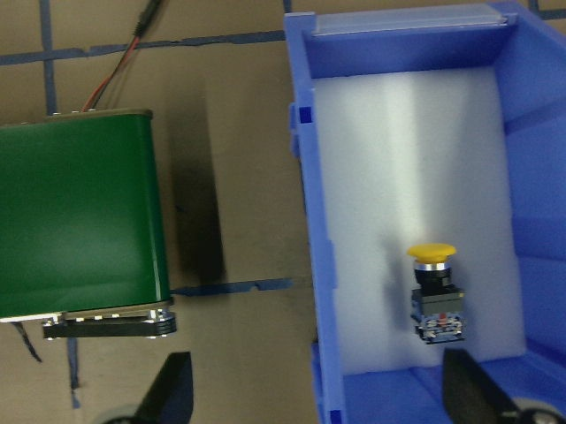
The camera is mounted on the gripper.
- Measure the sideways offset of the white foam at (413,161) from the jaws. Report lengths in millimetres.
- right by 101 mm
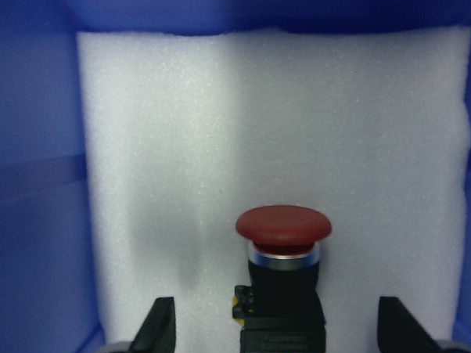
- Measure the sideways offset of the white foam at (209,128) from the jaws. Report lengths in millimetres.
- left by 32 mm
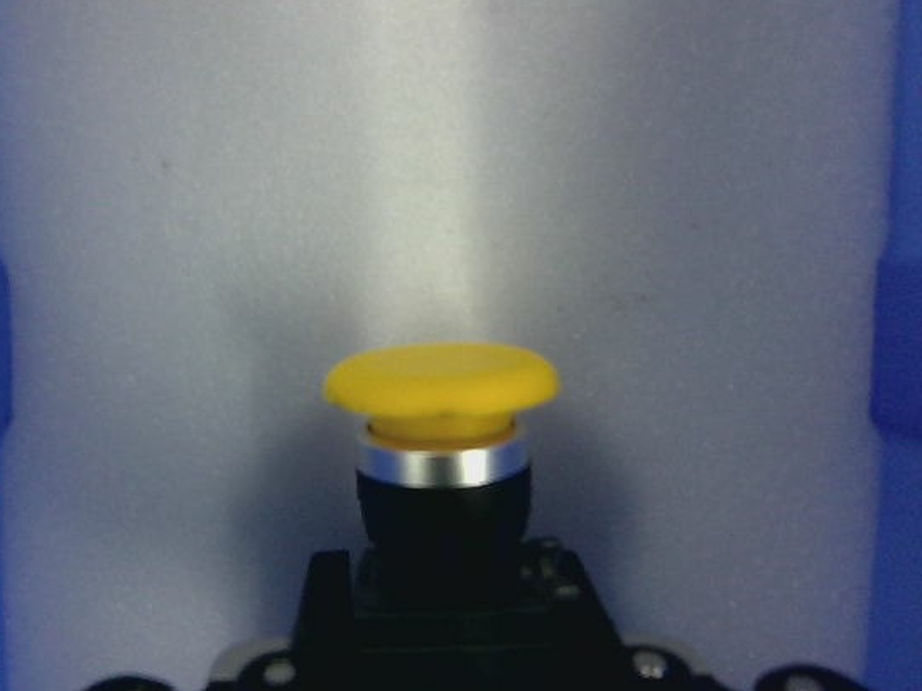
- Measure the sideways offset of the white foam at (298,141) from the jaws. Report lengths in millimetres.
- left by 29 mm
